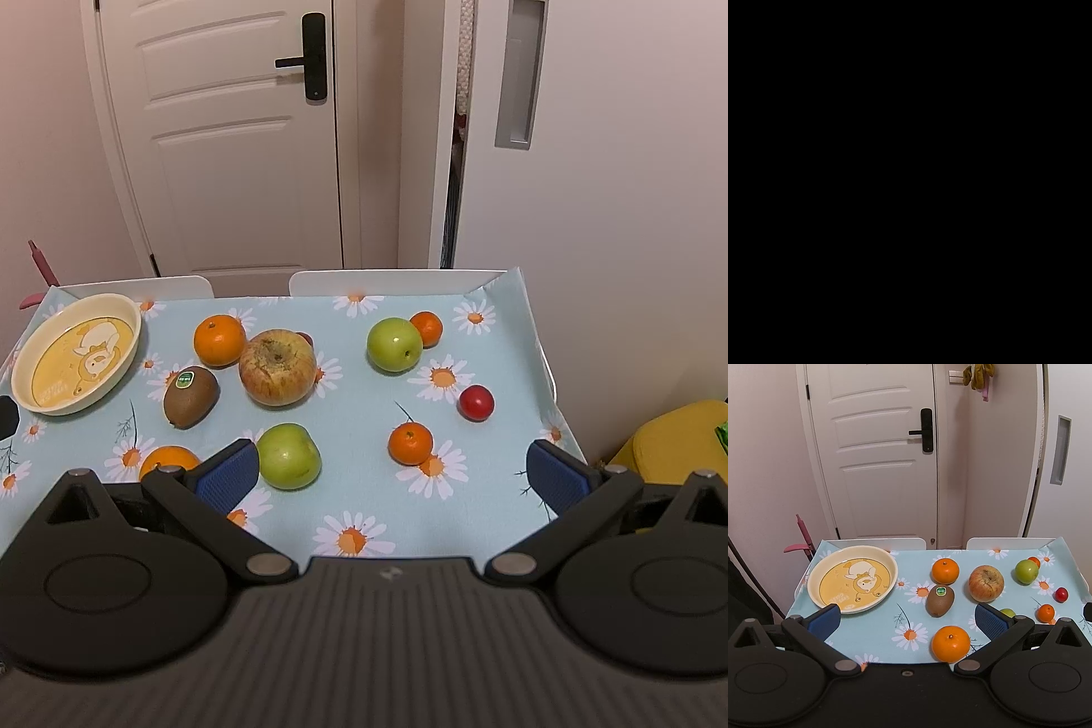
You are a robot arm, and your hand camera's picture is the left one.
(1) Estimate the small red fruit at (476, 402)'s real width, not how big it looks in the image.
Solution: Approx. 0.035 metres.
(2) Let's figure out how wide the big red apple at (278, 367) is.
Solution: Approx. 0.072 metres.
